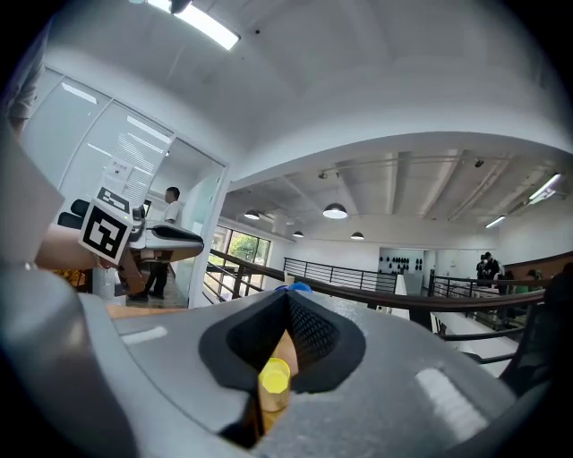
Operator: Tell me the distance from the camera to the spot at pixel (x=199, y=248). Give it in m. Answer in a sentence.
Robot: The spot at pixel (x=199, y=248) lies at roughly 0.22 m from the camera.
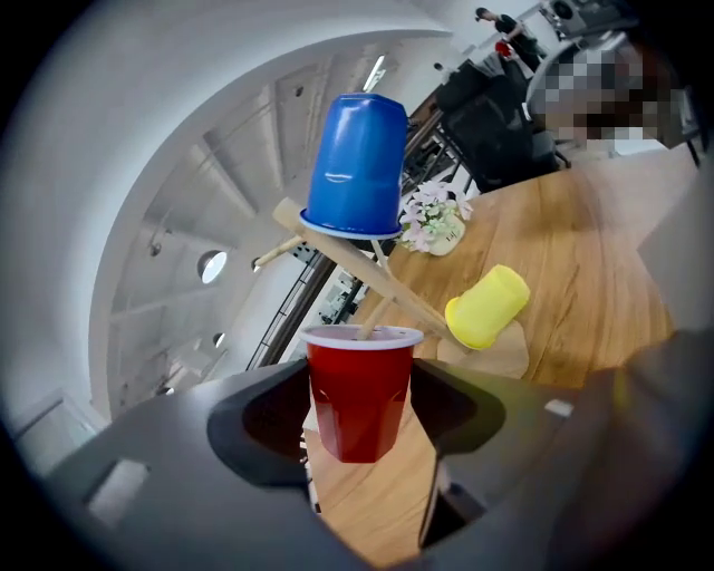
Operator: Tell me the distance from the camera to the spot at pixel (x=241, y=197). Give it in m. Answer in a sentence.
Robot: The spot at pixel (x=241, y=197) lies at roughly 3.69 m from the camera.
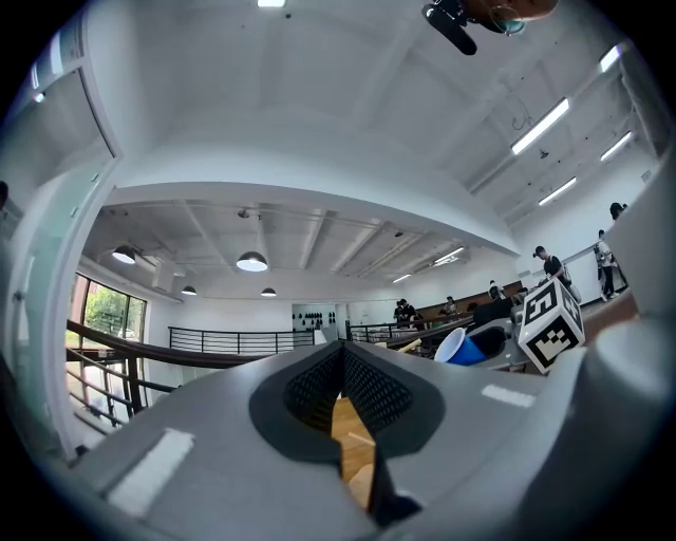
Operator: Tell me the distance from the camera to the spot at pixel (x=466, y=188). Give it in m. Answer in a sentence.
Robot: The spot at pixel (x=466, y=188) lies at roughly 2.82 m from the camera.
